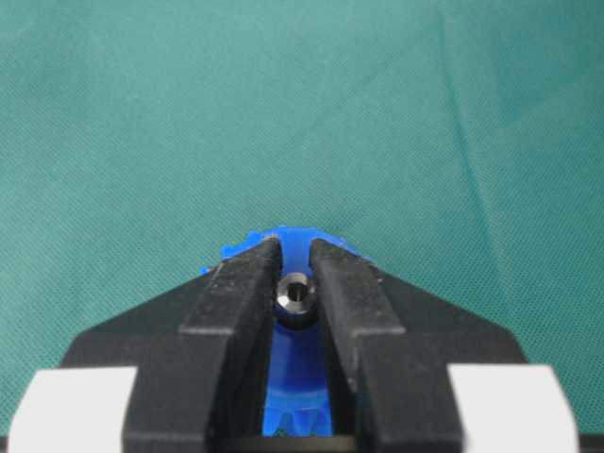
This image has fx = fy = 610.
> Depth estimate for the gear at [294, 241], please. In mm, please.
Estimated at 181 mm.
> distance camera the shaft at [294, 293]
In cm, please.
Roughly 16.9 cm.
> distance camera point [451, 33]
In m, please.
I'd say 0.259 m.
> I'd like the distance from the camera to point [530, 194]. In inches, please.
Roughly 9.2 in.
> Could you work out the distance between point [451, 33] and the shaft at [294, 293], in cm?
They're about 15.1 cm apart.
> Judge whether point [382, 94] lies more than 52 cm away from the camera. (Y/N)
N.
